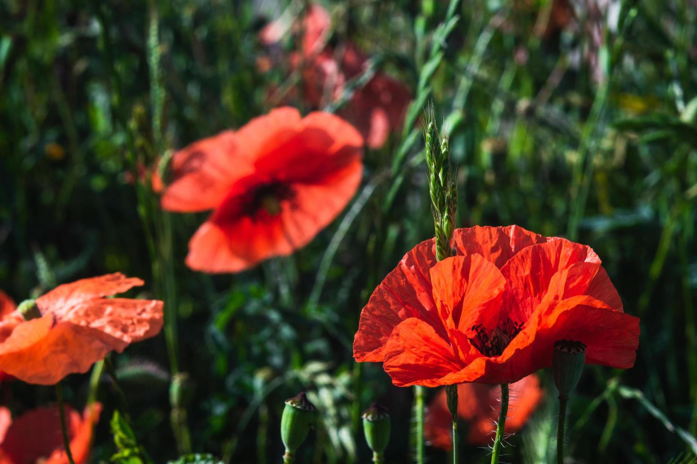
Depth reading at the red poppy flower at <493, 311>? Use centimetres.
30 centimeters

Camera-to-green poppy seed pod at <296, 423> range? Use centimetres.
31 centimeters

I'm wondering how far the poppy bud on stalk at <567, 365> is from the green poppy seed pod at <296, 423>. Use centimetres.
8 centimeters

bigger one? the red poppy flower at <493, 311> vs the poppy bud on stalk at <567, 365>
The red poppy flower

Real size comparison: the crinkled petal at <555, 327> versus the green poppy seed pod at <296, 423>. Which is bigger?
The crinkled petal

